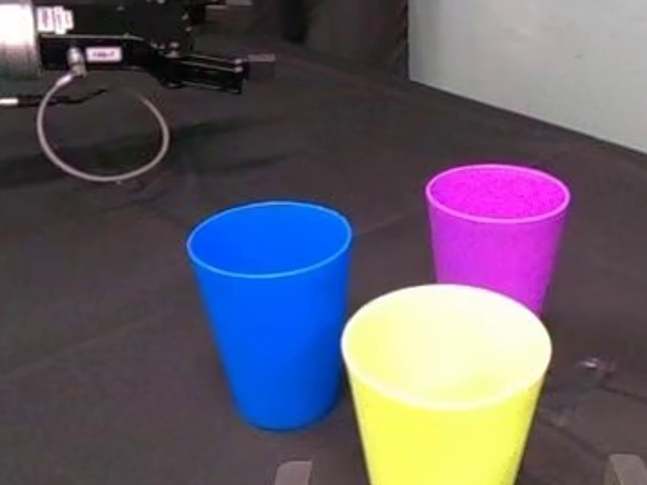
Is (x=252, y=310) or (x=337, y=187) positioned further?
(x=337, y=187)

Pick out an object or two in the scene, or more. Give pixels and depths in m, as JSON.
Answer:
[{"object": "yellow-green cup", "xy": [444, 427], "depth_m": 0.189}, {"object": "purple cup", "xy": [499, 234], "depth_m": 0.289}, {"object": "blue cup", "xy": [270, 310], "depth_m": 0.263}]

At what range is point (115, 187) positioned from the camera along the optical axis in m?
0.54

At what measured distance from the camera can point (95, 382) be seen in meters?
0.34

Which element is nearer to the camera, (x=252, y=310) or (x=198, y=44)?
(x=252, y=310)

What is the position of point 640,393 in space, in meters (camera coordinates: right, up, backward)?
(0.144, -0.069, -0.307)

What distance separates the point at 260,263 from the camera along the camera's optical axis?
319mm

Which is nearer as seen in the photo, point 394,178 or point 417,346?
point 417,346

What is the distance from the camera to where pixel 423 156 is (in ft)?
1.90

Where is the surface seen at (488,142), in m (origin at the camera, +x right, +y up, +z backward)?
(0.142, 0.087, -0.604)

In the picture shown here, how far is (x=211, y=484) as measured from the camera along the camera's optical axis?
0.28 metres

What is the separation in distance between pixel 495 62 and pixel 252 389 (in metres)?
0.85

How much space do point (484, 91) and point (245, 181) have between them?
2.056 ft

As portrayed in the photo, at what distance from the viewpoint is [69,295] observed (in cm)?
41.3

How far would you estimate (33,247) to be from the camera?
0.47 metres

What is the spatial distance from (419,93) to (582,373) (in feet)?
1.53

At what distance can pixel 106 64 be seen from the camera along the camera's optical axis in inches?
19.53

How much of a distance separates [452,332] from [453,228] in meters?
0.07
